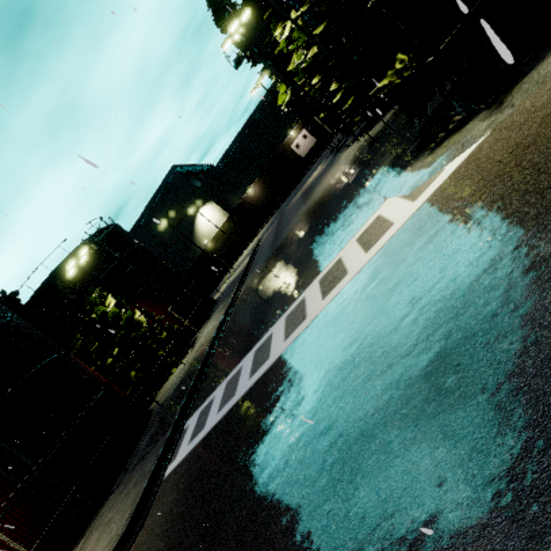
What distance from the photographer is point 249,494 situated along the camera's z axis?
6.07 metres

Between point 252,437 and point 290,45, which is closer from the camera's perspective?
point 252,437

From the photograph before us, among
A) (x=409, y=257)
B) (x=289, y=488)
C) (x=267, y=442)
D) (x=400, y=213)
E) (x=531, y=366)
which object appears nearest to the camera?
(x=531, y=366)

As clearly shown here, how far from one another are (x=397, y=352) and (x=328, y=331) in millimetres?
2895

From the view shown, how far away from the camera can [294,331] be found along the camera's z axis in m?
10.6

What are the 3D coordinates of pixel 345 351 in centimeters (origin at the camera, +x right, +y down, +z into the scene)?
(111, 126, 702)

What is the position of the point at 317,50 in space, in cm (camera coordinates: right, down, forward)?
(212, -1203, 2621)

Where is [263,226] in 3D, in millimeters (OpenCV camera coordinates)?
(-2074, -6837, 66654)

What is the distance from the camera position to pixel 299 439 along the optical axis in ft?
19.9

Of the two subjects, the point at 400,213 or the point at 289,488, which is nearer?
the point at 289,488

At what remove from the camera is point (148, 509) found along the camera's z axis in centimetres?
997

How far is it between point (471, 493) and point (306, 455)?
2.73m

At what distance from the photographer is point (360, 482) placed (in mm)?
4236

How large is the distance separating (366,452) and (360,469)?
20 centimetres

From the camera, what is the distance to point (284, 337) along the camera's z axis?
10.9 m

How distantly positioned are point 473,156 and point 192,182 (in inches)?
2556

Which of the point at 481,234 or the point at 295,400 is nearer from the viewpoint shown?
the point at 481,234

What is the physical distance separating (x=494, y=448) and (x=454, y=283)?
2761mm

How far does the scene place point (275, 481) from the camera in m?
5.72

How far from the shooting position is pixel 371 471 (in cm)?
423

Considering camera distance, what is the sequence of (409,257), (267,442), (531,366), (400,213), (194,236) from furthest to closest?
(194,236), (400,213), (409,257), (267,442), (531,366)

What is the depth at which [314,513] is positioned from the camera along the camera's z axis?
4.45 meters

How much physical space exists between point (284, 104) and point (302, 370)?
42.3 m
